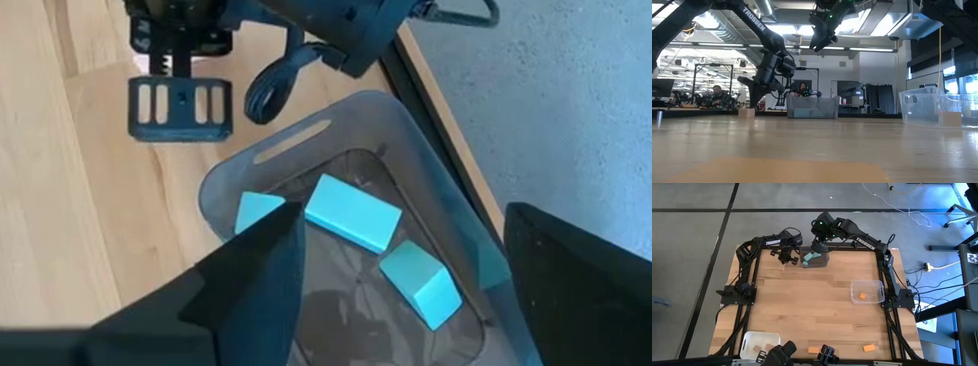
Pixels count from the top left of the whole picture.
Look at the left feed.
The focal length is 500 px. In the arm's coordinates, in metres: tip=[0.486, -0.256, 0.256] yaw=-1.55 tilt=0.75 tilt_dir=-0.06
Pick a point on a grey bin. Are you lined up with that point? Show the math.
Grey bin: pixel (369, 281)
Going straight down, the gripper lands at: (338, 309)
Gap right in the picture ≈ 0.022 m
Gap up in the picture ≈ 0.020 m
Picture right, in the arm's axes = (cos(yaw), sin(yaw)) = (cos(-1.55), sin(-1.55)) = (0.021, -1.000)
Picture up, in the arm's axes = (-sin(yaw), cos(yaw)) = (1.000, 0.021)
Move = gap right · picture right + gap up · picture up = 0.022 · (0.021, -1.000) + 0.020 · (1.000, 0.021) = (0.020, -0.022) m
Target = tip + move = (0.486, -0.256) + (0.020, -0.022) = (0.506, -0.278) m
Length of the move = √(0.020² + (-0.022)²) = 0.030 m
Lined up (within 0.02 m)? 0.030 ≥ 0.02, so no
